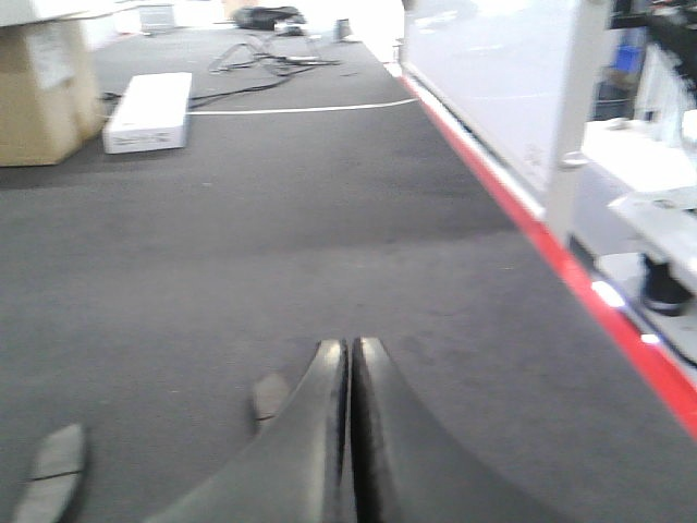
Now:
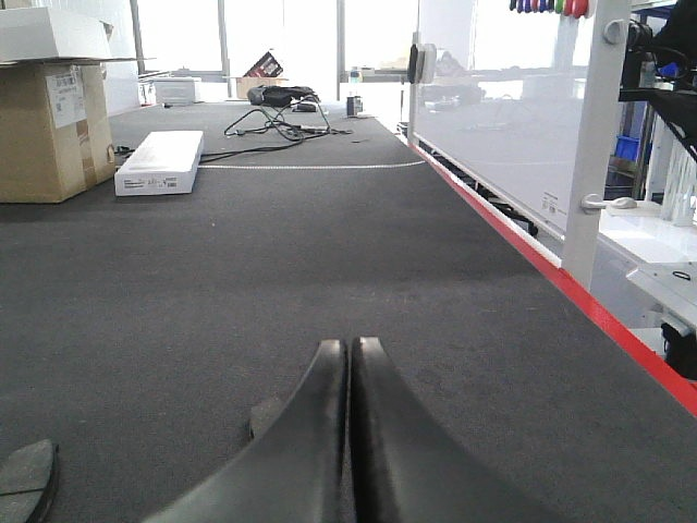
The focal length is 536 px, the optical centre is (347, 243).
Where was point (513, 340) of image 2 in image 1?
[490, 303]
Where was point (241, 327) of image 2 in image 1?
[240, 299]
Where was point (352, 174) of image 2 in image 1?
[342, 117]
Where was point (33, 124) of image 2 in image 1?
[18, 88]
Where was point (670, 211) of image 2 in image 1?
[659, 132]
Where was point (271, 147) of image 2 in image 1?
[260, 86]
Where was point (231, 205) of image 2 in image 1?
[223, 160]
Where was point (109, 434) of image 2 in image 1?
[130, 412]
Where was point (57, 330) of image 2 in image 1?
[70, 309]
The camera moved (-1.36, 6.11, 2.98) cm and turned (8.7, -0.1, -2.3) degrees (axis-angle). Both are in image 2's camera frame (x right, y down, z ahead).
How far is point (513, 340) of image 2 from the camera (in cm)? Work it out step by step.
Match in image 1: (490, 303)
Lens distortion: small
Corrected for the turn = (490, 303) rotated by (-8.7, 0.1, 2.3) degrees = (491, 394)
Parallax in y = 394 − 340 = 54 px
Pixels from centre = 394 − 243 = 151 px
Depth = (focal length × move down − pixels from centre × move ahead) ÷ parallax = (536 × 6.11 − 151 × 2.98) ÷ 54 = (3274.96 − 449.98) ÷ 54 = 2824.98 ÷ 54 = 52.3 cm
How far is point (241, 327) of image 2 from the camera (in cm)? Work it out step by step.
Match in image 1: (240, 299)
Lens distortion: small
Corrected for the turn = (240, 299) rotated by (-8.7, 0.1, 2.3) degrees = (234, 379)
Parallax in y = 379 − 327 = 52 px
Pixels from centre = 379 − 243 = 136 px
Depth = (focal length × move down − pixels from centre × move ahead) ÷ parallax = (536 × 6.11 − 136 × 2.98) ÷ 52 = (3274.96 − 405.28) ÷ 52 = 2869.68 ÷ 52 = 55.2 cm
